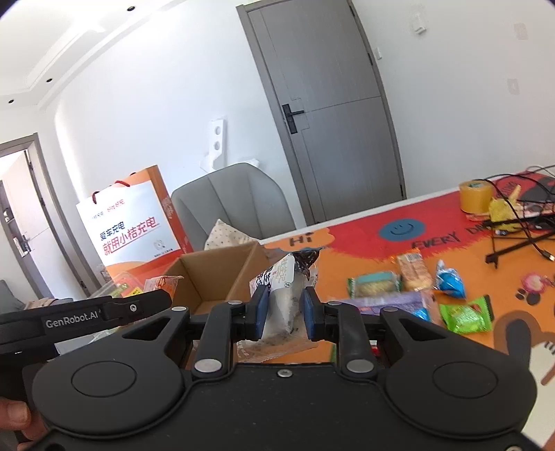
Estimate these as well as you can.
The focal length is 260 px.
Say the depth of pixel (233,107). 1.77 m
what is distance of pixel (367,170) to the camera 1.93 m
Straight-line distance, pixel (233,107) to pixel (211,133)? 0.25 m
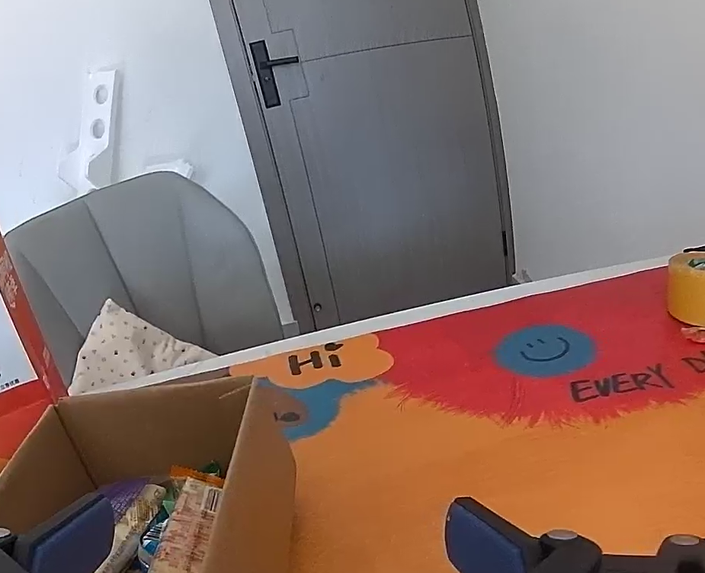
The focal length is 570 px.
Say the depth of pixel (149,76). 1.72 m
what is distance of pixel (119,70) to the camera 1.70 m
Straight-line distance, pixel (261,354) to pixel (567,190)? 1.27 m
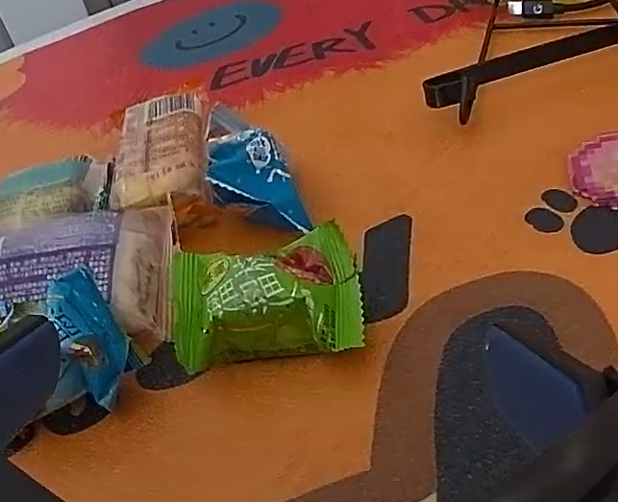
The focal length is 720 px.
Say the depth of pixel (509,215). 0.24 m
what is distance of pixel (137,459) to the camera 0.20 m
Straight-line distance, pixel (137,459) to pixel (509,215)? 0.14 m
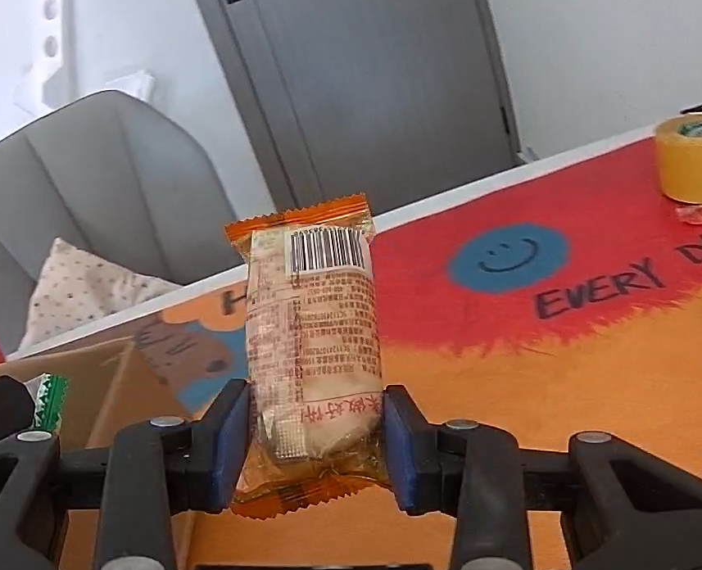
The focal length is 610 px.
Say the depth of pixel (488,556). 0.06 m
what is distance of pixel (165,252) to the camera 0.98 m
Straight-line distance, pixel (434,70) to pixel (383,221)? 1.49 m
